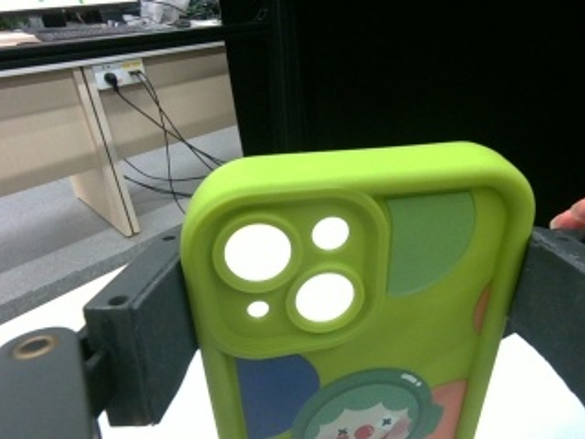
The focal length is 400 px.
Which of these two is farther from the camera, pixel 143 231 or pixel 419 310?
pixel 143 231

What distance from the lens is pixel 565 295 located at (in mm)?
76

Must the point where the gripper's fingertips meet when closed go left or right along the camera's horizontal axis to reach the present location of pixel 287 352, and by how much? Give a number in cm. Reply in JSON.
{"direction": "left", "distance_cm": 2.1}

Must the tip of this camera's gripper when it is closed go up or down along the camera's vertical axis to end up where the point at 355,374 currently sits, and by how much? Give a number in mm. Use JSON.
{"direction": "down", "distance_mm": 31}

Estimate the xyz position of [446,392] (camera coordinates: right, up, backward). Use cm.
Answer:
(4.4, -5.0, -11.0)

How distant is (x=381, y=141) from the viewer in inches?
47.66

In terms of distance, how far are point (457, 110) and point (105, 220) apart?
5.156 feet

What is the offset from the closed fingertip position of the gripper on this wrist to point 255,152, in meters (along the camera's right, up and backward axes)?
(-0.149, 0.244, -1.314)

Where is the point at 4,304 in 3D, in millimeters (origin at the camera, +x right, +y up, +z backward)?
(-972, -289, -1429)

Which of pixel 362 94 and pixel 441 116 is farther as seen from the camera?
pixel 362 94

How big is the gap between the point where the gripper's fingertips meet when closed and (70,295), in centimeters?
40.0

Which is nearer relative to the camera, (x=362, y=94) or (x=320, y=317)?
(x=320, y=317)

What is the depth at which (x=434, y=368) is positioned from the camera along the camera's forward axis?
10.3cm

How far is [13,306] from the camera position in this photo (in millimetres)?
1419

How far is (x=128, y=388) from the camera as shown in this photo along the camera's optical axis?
7.2cm

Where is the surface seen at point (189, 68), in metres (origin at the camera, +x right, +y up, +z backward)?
(-0.401, 0.591, -1.593)

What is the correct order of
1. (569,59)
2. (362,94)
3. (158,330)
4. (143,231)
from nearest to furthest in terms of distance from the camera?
(158,330) → (569,59) → (362,94) → (143,231)

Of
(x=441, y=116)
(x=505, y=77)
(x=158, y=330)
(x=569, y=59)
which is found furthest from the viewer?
(x=441, y=116)

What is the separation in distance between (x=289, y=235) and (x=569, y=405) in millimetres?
285

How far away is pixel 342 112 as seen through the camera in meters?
1.272

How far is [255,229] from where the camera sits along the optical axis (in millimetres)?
79

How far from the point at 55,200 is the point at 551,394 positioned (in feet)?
7.488

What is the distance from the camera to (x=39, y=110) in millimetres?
1350

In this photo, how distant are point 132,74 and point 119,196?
1.542 feet

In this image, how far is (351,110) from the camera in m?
1.241

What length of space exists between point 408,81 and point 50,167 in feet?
4.024

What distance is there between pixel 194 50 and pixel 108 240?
33.64 inches
